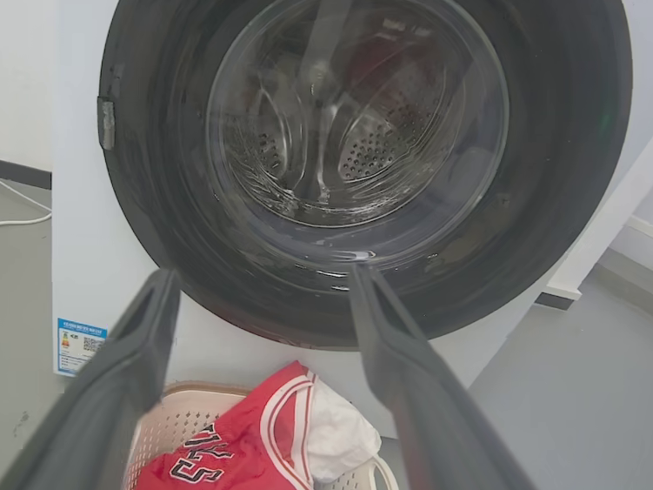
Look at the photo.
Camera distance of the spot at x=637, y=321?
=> 58.2 in
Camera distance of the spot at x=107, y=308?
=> 21.1 in
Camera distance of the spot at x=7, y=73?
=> 35.2 in
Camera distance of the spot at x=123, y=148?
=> 15.7 in
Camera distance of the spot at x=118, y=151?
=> 15.7 in
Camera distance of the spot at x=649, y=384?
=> 45.9 in
